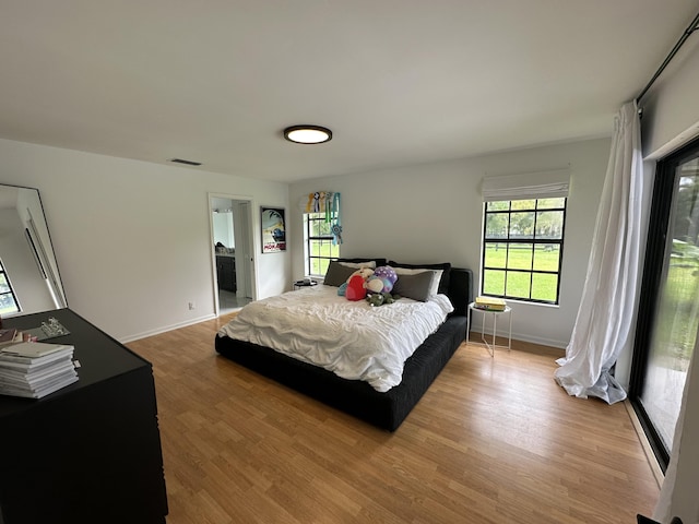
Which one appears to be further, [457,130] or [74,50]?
[457,130]

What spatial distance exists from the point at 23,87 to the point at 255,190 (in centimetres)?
318

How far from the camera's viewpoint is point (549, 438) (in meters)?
1.91

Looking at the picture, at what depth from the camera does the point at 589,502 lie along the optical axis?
147 cm

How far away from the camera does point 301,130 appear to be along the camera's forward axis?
242 centimetres

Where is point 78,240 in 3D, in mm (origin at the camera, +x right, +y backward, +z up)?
(-3039, -3145, 238)

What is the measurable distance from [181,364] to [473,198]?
392 cm

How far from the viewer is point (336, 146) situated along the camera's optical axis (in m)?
3.07

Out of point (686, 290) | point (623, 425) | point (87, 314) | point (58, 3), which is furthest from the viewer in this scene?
point (87, 314)

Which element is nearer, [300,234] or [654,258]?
[654,258]

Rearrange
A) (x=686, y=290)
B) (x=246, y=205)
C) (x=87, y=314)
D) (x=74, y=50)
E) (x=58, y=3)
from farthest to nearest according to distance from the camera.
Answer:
(x=246, y=205) → (x=87, y=314) → (x=686, y=290) → (x=74, y=50) → (x=58, y=3)

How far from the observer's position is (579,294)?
3.10 metres

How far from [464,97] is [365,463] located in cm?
251

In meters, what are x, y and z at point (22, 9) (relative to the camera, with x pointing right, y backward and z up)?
(-1.35, -1.16, 1.04)

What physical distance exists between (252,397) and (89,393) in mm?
1501

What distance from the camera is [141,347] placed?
3.40 m

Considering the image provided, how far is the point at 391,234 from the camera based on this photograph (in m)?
4.30

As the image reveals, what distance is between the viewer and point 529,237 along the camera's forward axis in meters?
3.38

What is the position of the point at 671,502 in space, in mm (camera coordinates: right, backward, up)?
(1218, -1063, -912)

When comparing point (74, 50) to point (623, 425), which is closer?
point (74, 50)

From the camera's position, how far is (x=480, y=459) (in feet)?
5.73

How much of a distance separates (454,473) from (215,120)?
302cm

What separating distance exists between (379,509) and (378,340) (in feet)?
3.26
